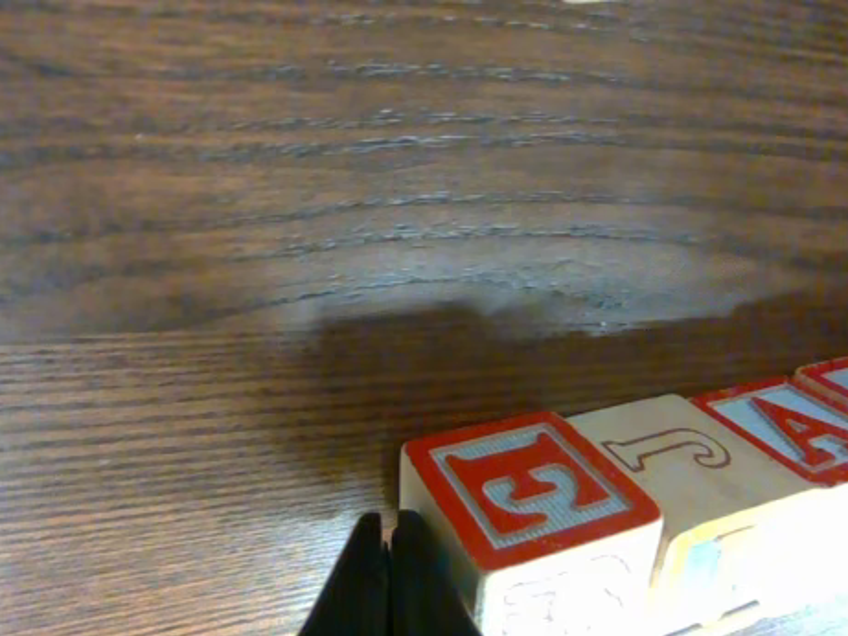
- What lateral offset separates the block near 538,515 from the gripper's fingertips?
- right: 0.021 meters
